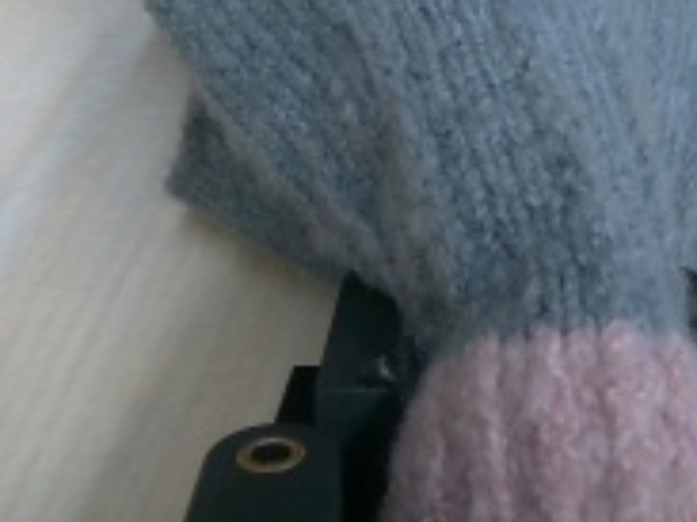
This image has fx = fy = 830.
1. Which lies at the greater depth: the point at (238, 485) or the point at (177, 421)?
point at (177, 421)
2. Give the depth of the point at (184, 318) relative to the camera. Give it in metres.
0.121
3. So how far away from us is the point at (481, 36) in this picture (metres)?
0.085
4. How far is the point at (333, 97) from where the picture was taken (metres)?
0.093
